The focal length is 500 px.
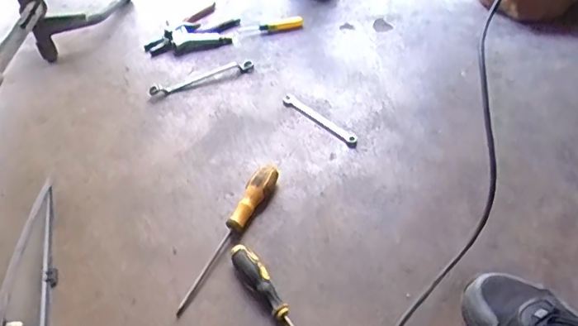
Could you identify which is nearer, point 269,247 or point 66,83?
point 269,247

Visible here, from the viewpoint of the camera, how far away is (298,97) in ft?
3.01

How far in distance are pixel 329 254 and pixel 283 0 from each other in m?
0.71

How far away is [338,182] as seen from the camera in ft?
2.54

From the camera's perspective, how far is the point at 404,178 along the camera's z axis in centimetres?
76.5

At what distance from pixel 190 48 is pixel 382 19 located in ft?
1.36

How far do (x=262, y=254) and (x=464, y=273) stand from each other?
0.26 m

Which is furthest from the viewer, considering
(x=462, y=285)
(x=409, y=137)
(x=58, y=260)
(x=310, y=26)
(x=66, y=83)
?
(x=310, y=26)

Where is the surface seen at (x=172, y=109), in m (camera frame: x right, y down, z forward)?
(-0.207, -0.095, 0.898)

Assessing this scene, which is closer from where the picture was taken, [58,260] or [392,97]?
[58,260]

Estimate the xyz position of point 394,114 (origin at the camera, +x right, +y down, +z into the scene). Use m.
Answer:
(0.183, -0.084, 0.878)

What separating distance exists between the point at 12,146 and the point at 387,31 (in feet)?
2.47

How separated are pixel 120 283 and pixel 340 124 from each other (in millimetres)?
433

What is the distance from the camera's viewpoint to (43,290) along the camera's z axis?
0.65m

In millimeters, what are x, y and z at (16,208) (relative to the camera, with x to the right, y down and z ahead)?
(-409, 69, 754)

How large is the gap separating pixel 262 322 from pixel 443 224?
0.29m

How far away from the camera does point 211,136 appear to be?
84.6 cm

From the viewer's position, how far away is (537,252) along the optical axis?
677 mm

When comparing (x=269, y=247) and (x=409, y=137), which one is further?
(x=409, y=137)

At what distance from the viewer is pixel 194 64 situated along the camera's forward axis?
1.00 metres

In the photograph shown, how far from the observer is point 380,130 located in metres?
0.85

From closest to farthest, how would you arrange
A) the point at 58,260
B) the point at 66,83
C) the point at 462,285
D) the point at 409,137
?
the point at 462,285 < the point at 58,260 < the point at 409,137 < the point at 66,83

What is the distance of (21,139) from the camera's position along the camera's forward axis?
865 mm
